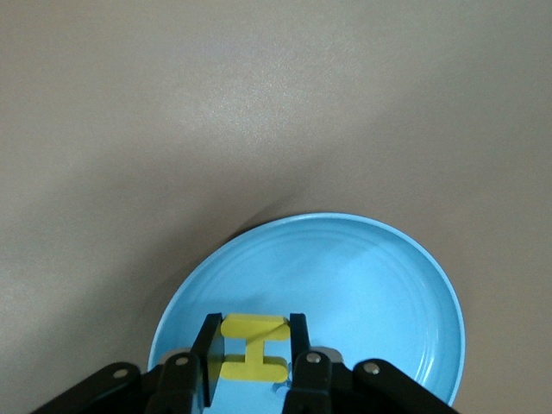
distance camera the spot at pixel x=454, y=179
22 centimeters

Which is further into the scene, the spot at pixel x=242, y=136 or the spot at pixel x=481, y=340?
the spot at pixel x=481, y=340

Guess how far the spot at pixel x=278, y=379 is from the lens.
15 centimeters

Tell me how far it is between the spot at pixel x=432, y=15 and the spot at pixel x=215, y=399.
28 centimeters

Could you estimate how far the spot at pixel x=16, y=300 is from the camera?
19 centimeters

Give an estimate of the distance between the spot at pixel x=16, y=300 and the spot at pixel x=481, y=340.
31 centimeters

